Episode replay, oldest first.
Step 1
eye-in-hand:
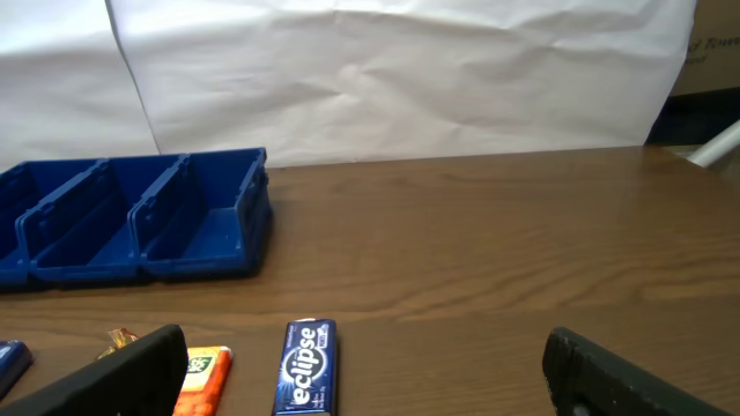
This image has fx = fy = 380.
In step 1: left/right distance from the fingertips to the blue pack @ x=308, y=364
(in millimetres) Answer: Left by 44 millimetres.
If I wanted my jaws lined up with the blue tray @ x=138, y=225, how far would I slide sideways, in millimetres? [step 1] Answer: Left by 218 millimetres.
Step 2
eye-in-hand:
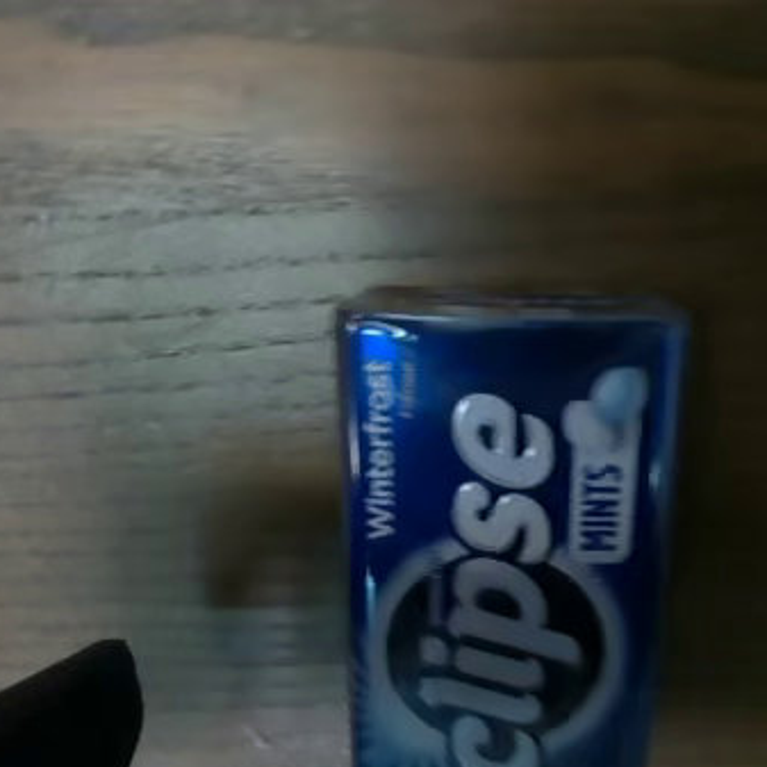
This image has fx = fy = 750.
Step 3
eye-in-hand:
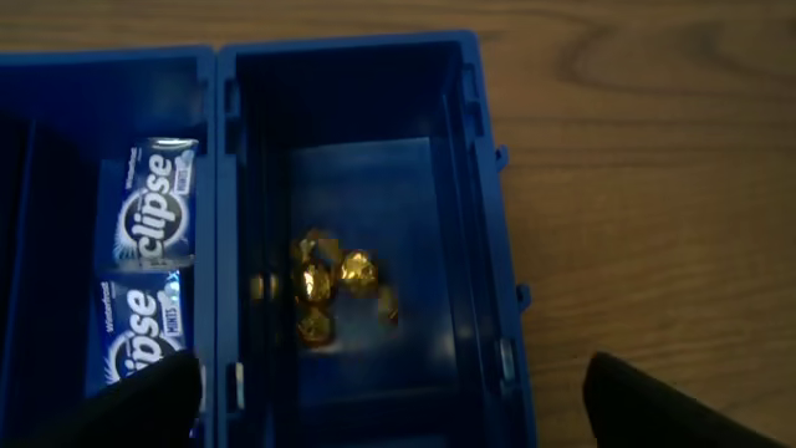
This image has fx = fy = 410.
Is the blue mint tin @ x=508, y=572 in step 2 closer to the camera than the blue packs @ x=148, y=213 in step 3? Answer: Yes.
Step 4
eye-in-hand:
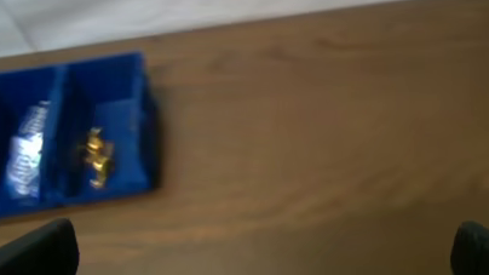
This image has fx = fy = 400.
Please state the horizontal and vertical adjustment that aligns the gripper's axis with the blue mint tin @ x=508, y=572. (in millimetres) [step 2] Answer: Right by 2 millimetres, up by 20 millimetres.
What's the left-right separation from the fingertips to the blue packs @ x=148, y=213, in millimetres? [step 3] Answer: Left by 117 millimetres.
